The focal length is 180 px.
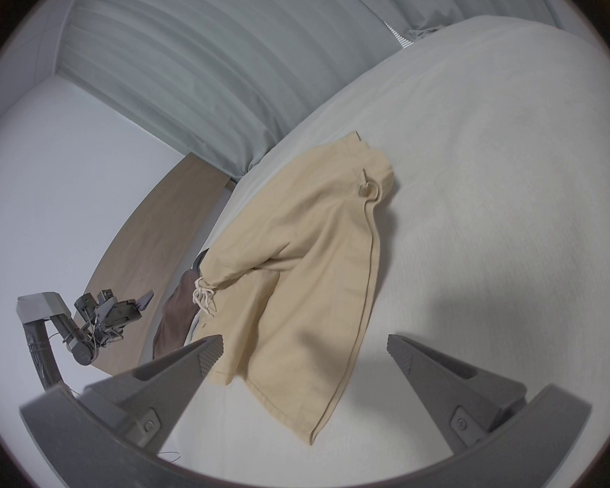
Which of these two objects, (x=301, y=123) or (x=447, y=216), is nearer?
(x=447, y=216)

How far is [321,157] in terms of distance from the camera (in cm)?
27.7

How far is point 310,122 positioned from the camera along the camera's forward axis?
0.715 metres

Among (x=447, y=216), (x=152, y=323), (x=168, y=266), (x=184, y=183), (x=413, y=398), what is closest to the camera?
(x=413, y=398)

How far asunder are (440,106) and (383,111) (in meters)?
0.126

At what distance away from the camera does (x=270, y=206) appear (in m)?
0.273

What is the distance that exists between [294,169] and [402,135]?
17.2 cm

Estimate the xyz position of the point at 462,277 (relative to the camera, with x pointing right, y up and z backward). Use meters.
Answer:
(0.094, -0.020, -0.085)

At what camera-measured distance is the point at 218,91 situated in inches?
32.74

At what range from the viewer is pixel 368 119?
29.5 cm

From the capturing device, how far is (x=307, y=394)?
0.118m

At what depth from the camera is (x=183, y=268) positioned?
0.919 m

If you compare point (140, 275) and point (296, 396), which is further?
point (140, 275)

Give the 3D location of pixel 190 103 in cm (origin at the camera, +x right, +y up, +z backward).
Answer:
(-76.5, 94.0, -87.8)

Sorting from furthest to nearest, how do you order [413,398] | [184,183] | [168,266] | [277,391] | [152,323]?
[184,183] → [168,266] → [152,323] → [277,391] → [413,398]

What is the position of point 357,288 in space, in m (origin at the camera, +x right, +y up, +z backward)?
(0.040, -0.033, -0.131)

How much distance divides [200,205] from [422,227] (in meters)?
1.294

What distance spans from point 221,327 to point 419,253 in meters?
0.307

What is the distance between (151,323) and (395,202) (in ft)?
3.565

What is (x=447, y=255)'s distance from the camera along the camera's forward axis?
0.098m

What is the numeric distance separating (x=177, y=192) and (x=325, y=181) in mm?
1245

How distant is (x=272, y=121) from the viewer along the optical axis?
1.006m

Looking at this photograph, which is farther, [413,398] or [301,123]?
[301,123]
